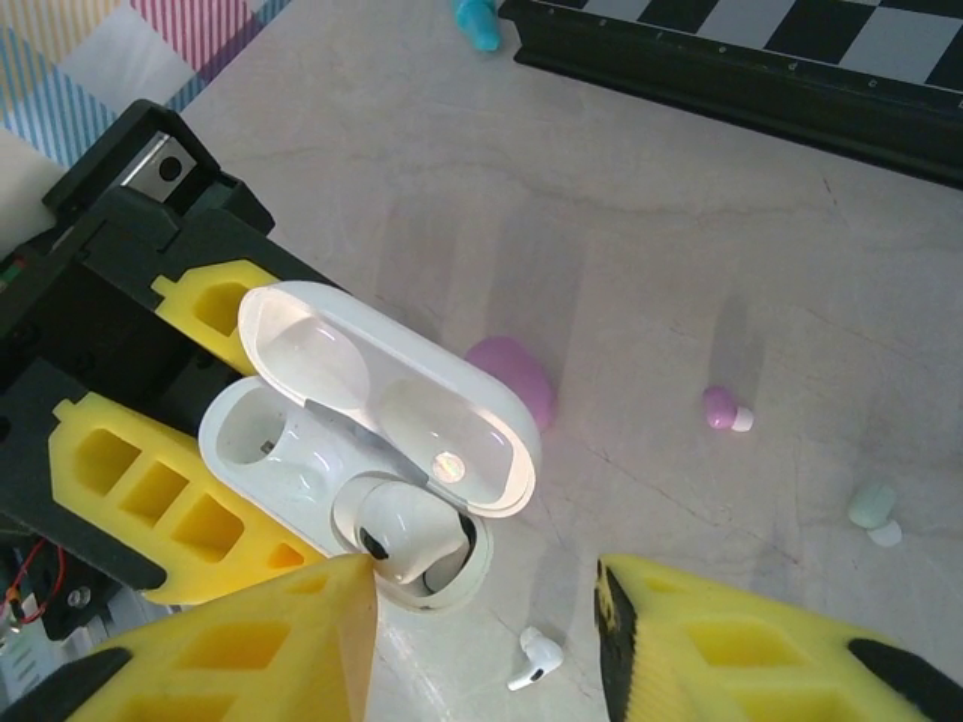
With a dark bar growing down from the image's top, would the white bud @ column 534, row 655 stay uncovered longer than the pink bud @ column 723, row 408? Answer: yes
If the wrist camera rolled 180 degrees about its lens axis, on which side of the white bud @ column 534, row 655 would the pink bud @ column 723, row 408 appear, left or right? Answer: left
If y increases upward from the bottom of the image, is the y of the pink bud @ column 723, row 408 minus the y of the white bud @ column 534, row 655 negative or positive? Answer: positive
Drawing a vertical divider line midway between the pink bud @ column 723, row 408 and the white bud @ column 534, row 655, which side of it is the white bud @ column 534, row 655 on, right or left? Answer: left
